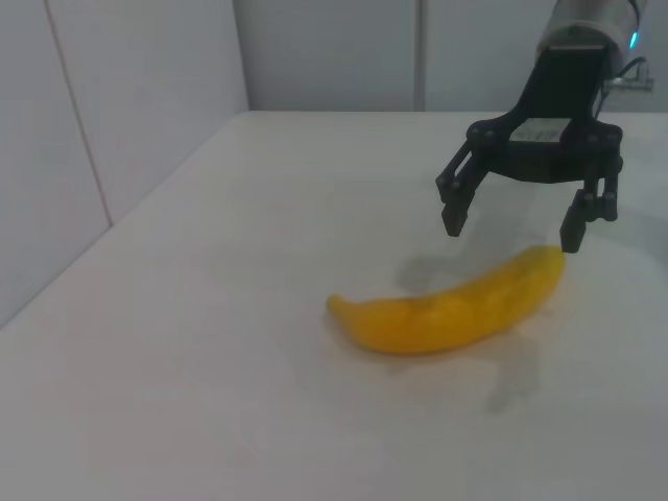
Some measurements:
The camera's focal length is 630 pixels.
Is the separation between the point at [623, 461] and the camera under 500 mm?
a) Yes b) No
a
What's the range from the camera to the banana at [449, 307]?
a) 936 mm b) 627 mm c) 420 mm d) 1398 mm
c
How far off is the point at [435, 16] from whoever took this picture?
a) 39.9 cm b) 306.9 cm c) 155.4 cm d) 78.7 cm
d
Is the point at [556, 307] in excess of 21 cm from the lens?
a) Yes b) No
a
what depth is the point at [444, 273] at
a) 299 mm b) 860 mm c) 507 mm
c
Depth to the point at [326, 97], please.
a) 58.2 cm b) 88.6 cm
b
